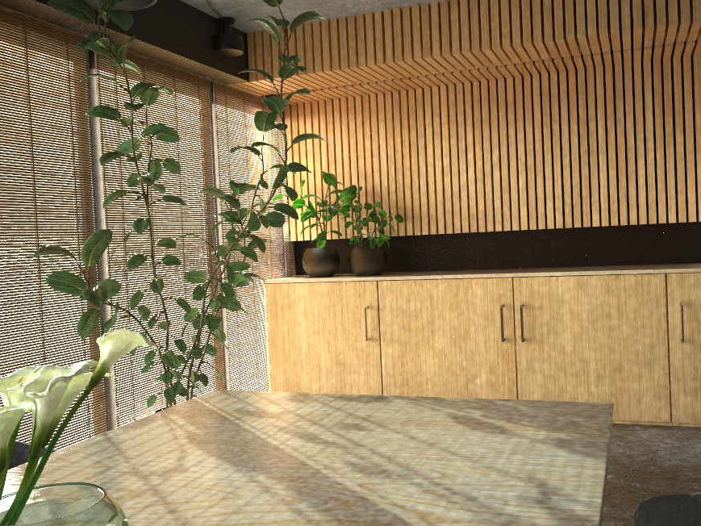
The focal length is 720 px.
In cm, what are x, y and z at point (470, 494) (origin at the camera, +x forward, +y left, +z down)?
(189, -32, 61)

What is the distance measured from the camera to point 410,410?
2.84 metres

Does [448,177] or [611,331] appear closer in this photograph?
[611,331]

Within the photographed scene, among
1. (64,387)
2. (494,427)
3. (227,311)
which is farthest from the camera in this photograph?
(227,311)

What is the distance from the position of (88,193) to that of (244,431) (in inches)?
109

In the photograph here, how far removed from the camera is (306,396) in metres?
3.20

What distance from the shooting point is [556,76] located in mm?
6469

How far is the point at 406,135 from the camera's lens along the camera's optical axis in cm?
702

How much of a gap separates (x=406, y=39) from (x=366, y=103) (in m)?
1.41

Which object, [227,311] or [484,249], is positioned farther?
[484,249]

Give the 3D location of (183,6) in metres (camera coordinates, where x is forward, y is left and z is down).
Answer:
(5.49, 1.27, -1.96)

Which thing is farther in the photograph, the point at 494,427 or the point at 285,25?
the point at 285,25

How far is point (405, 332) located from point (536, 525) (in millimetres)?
4830

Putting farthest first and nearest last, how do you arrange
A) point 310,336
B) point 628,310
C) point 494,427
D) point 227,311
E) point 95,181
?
point 310,336, point 227,311, point 628,310, point 95,181, point 494,427

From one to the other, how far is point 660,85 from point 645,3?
1.21m

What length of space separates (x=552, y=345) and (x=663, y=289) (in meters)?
1.00

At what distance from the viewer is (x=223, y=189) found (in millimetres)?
6384

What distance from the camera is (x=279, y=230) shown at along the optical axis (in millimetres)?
7355

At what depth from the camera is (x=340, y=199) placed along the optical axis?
699cm

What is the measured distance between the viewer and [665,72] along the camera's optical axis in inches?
241

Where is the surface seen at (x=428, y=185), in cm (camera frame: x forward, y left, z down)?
(696, -77, -76)

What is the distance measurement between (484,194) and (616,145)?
1.27m

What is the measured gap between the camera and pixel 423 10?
18.9 ft
